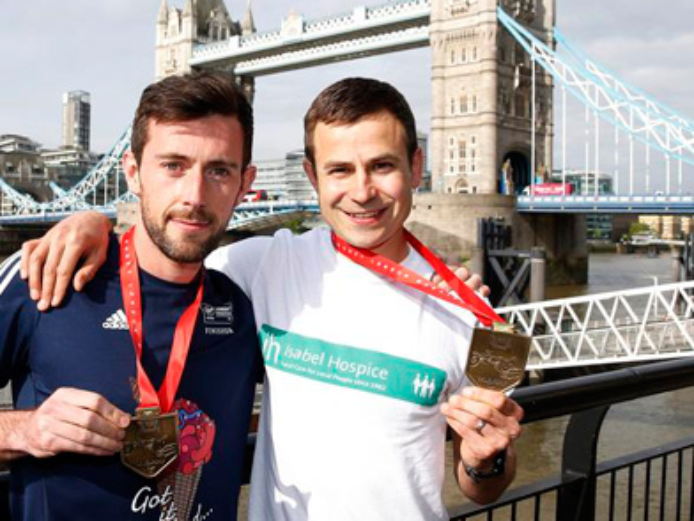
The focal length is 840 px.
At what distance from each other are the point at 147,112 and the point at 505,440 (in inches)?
35.2

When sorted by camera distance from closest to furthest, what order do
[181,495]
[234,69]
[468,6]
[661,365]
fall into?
1. [181,495]
2. [661,365]
3. [468,6]
4. [234,69]

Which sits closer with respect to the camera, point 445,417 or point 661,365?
point 445,417

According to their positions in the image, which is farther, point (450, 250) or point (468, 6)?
point (468, 6)

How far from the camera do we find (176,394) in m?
1.45

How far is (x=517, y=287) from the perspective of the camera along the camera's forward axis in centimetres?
1989

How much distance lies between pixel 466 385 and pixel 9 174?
79182 millimetres

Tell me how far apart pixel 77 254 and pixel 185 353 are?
252 millimetres

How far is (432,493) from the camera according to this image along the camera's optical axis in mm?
1603

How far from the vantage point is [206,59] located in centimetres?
5410

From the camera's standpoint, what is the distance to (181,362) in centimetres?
143

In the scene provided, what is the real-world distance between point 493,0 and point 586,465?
134 ft

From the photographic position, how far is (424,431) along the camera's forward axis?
1.60 meters

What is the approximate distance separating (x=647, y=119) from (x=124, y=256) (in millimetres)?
38809

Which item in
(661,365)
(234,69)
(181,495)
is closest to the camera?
(181,495)

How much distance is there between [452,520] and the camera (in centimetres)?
202

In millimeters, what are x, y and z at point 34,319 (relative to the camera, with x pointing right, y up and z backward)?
(-528, -100, -1409)

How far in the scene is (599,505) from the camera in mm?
9578

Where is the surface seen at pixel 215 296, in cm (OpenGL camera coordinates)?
(-25, -7, -161)

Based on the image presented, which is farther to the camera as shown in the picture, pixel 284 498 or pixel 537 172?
pixel 537 172

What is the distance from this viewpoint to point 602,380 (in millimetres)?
2097

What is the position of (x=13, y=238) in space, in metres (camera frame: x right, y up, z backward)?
(-25.46, 1.68, -63.28)

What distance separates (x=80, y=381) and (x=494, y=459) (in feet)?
2.49
